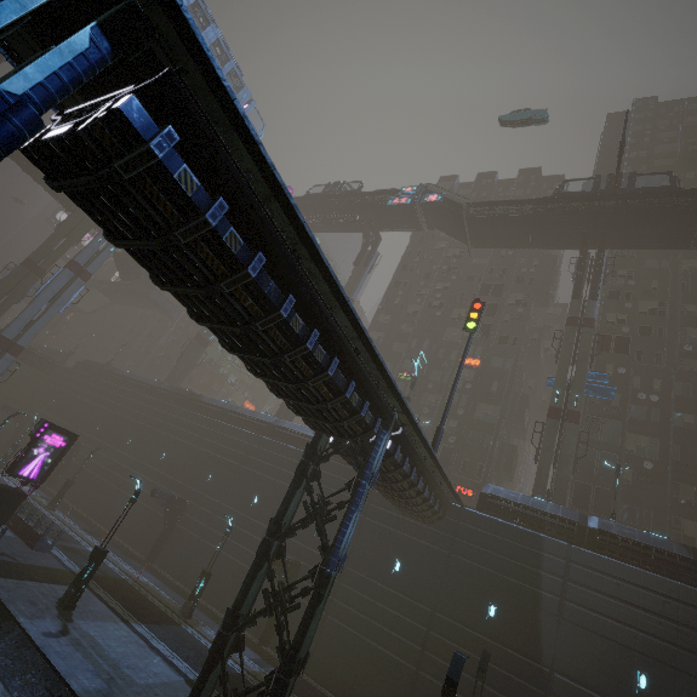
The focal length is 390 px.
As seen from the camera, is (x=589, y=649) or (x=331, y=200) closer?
(x=589, y=649)

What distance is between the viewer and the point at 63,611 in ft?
54.2

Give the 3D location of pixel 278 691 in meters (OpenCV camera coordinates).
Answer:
(-2.03, 9.88, 11.22)

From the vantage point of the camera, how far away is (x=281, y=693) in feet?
36.9

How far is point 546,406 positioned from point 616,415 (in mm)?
16479

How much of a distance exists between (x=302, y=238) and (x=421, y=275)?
46944mm

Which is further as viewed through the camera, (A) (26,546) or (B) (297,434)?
(B) (297,434)

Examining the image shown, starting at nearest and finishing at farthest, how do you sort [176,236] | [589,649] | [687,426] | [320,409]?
[176,236], [320,409], [589,649], [687,426]

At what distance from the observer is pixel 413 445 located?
1709cm

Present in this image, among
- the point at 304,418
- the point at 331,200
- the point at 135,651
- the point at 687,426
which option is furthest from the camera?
the point at 331,200

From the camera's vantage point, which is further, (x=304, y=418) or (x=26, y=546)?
(x=26, y=546)

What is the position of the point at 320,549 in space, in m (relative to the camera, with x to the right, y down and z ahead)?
(-0.95, 6.82, 13.20)

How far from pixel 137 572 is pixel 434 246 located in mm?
49863

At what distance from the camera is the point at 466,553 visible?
22.9m

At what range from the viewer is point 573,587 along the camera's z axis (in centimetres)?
2018

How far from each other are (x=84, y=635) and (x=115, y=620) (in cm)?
288

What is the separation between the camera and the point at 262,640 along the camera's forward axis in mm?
23786

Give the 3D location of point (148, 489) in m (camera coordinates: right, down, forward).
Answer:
(-17.88, 12.55, 34.91)

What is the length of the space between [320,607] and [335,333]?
901 cm

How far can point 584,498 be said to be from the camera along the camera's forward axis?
100 feet

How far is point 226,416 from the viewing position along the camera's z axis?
3705cm

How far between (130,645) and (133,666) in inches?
66.9

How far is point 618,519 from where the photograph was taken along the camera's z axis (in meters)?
30.1
